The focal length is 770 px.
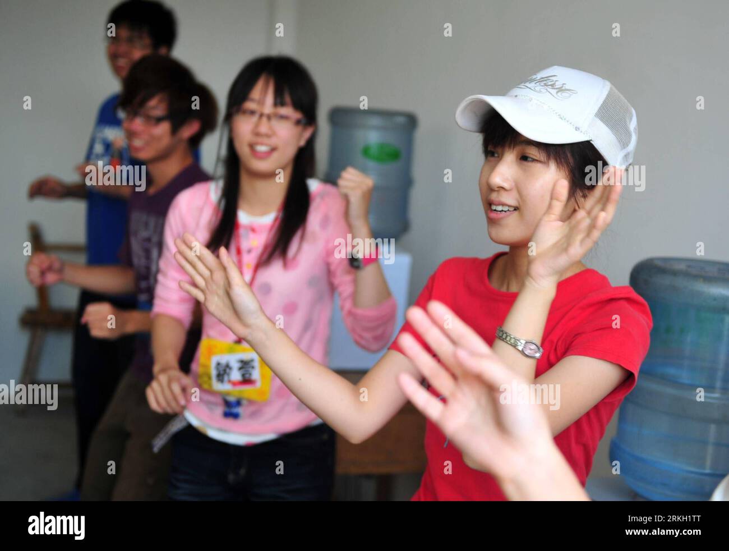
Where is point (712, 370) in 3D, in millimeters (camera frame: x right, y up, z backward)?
(603, -165, -1335)

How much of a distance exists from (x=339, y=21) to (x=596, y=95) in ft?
9.47

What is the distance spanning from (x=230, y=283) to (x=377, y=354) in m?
1.55

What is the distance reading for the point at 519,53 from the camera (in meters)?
2.08

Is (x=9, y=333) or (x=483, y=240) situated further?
(x=9, y=333)

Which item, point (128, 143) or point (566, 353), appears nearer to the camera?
point (566, 353)

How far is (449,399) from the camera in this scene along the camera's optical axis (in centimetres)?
81

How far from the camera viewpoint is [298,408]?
1.68m

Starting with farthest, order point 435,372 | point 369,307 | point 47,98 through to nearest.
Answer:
point 47,98 > point 369,307 > point 435,372

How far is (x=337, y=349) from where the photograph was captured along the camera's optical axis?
2.66 m

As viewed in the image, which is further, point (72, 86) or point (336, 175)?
point (72, 86)

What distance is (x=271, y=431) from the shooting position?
165cm

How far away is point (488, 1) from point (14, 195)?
3198mm

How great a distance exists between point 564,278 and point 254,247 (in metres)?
0.79

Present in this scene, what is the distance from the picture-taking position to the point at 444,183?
2643 mm

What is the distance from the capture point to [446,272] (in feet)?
4.29

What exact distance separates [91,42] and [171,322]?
3165mm

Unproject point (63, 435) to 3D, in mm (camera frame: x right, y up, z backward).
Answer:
(-1550, -823, -3961)

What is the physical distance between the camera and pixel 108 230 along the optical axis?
286cm

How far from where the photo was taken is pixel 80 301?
2830 mm

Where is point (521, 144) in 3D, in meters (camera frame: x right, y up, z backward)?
(0.23, 0.20, -1.15)

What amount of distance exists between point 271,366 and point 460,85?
5.08ft

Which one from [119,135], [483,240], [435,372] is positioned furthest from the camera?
[119,135]
